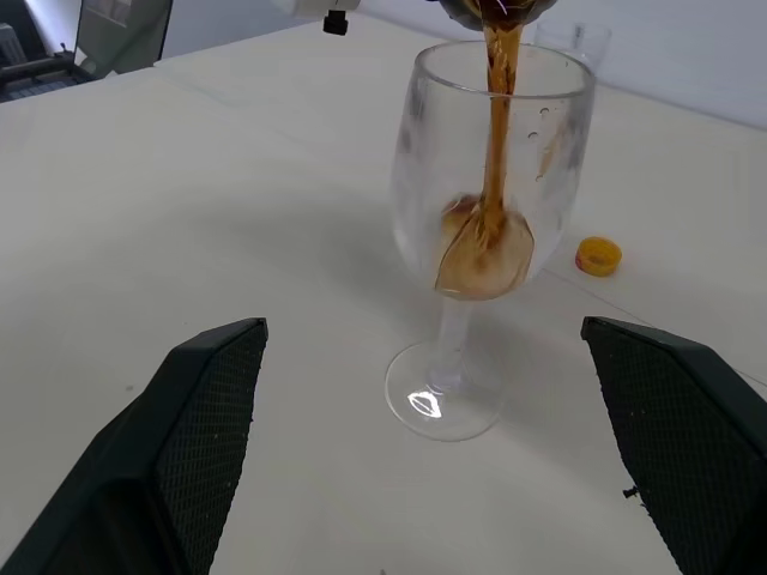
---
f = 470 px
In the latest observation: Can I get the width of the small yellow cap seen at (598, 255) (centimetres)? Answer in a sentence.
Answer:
The span of the small yellow cap seen at (598, 255) from edge to edge is 3.0 cm.
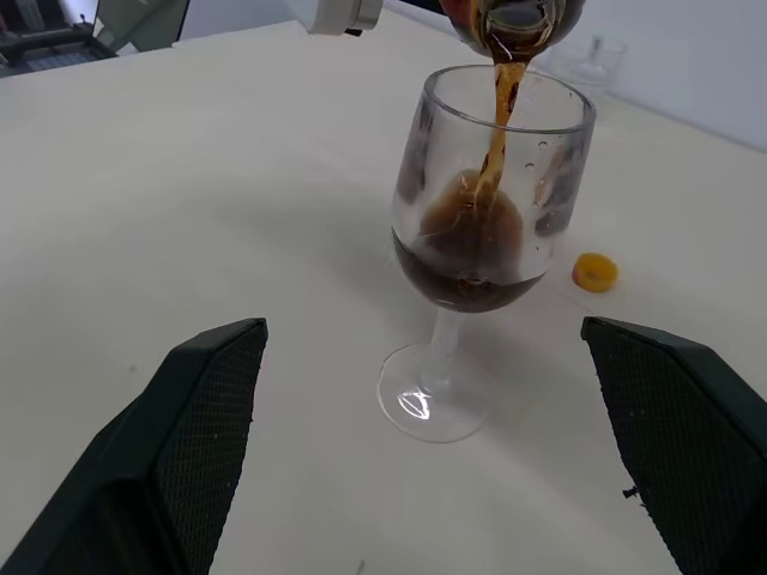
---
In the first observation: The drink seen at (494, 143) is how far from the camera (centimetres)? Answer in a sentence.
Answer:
The drink seen at (494, 143) sits 14.2 cm from the camera.
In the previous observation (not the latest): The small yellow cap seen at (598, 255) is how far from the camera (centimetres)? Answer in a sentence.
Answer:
The camera sees the small yellow cap seen at (598, 255) at a depth of 34.3 cm.
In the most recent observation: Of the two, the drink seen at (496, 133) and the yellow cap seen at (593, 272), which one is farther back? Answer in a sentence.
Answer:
Comparing how far the drink seen at (496, 133) and the yellow cap seen at (593, 272) are from the camera, the farther is the yellow cap.
